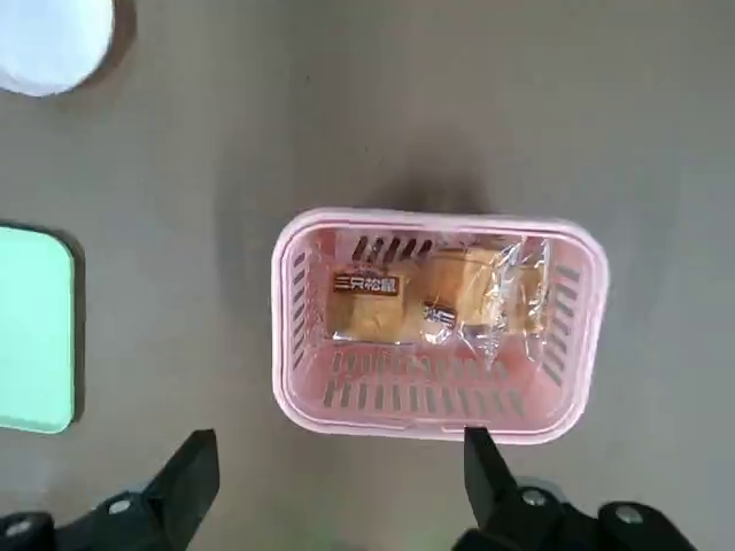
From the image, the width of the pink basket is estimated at 277 mm.
